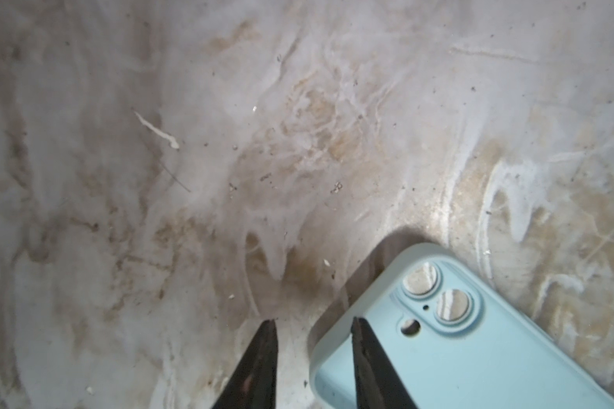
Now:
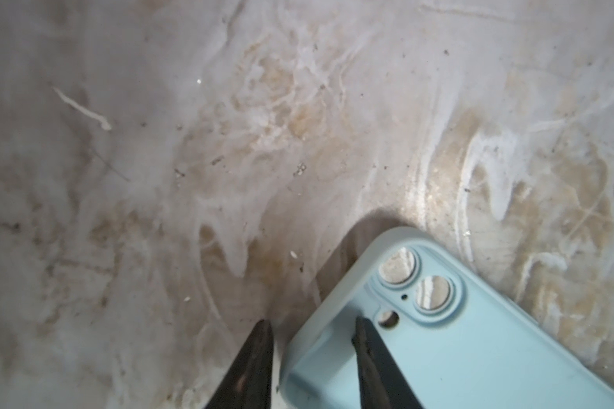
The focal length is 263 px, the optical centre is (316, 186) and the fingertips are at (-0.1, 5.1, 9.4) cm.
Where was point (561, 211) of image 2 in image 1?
[579, 236]
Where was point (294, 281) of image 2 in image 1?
[326, 287]
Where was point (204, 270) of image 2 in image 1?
[247, 271]
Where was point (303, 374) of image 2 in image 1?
[330, 371]
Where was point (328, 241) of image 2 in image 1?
[358, 252]
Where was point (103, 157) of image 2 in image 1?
[170, 171]
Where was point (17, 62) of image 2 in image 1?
[108, 91]
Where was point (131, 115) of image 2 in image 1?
[196, 136]
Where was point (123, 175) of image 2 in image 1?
[185, 186]
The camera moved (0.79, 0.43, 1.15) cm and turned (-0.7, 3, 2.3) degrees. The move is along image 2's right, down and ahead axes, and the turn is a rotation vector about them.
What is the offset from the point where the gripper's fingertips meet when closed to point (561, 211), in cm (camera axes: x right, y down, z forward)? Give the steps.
Match in image 1: (579, 236)
Lens distortion: small, but non-square pixels can throw off triangulation
Depth by eye ≈ 9.5 cm
Right of the camera = (x − centre x) × depth / focal length = (561 − 316) × 9.5 / 263 = 8.8 cm
Down from the camera = (y − centre y) × depth / focal length = (211 − 186) × 9.5 / 263 = 0.9 cm
From the fingertips = (right, down, depth) − fingertips = (8.8, 0.9, 9.5) − (-0.1, 5.1, 9.4) = (8.9, -4.2, 0.1) cm
Is that point where the fingertips would close? no
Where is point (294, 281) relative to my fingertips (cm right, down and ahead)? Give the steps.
Match in image 1: (326, 287)
Lens distortion: small
Corrected for the turn = (326, 287) rotated by (0.7, -3, -2.3) degrees = (316, 283)
Shift in x = 316 − 294 = 22 px
Pixels from centre = 316 − 316 = 0 px
Depth = (focal length × move right − pixels from centre × move ahead) / shift = (263 × 0.79 − 0 × 1.15) / 22 = (207.77 − 0) / 22 = 207.77 / 22 = 9.4 cm
Right of the camera ≈ -0.8 cm
Down from the camera ≈ 3.2 cm
From the fingertips = (right, down, depth) − fingertips = (-0.8, 3.2, 9.4) − (-0.1, 5.1, 9.4) = (-0.7, -1.9, 0.0) cm
Is that point where the fingertips would close? maybe
